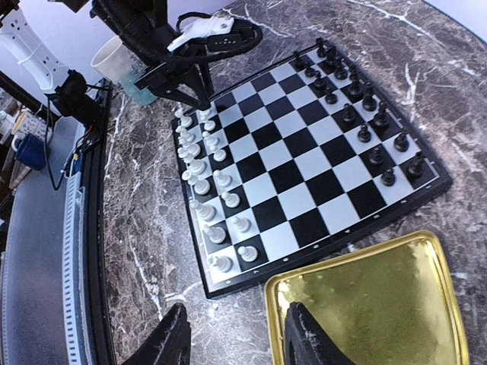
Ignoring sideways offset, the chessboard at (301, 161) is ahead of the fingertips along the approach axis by 199 millimetres.
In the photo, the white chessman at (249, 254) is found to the right of the gripper.
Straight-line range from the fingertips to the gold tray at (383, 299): 179 millimetres.
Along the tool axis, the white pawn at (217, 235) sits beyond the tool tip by 160 millimetres.
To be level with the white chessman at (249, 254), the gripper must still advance 132 millimetres.
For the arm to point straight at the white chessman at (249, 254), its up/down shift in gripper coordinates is 83 millimetres down.
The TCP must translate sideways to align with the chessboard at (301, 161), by 70 millimetres to the right.
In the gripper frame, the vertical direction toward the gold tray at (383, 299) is down.
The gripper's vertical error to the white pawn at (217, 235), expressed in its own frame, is 80 millimetres down.
